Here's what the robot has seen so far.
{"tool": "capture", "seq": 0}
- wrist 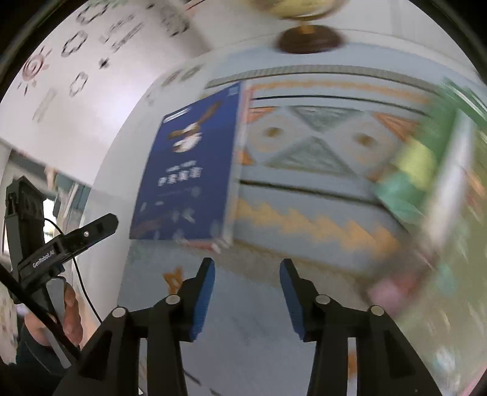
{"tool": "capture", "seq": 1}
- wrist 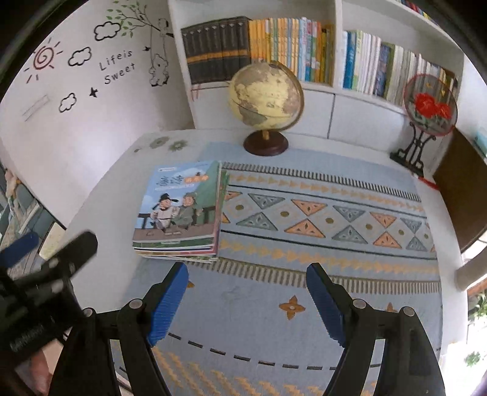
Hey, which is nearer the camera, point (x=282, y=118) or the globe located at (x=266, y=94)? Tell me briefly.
the globe located at (x=266, y=94)

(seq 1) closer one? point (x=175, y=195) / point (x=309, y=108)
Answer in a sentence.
The nearer one is point (x=175, y=195).

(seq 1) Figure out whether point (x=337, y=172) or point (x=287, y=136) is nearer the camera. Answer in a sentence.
Pretty sure it's point (x=337, y=172).

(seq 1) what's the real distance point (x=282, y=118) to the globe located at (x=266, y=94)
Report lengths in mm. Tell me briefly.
Straight line: 75 mm.

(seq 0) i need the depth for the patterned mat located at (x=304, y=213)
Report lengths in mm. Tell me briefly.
Depth: 160 mm.

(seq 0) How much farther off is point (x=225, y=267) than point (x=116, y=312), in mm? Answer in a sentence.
Point (x=225, y=267) is farther by 118 mm.

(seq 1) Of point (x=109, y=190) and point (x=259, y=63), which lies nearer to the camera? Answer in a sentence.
Point (x=259, y=63) is nearer.

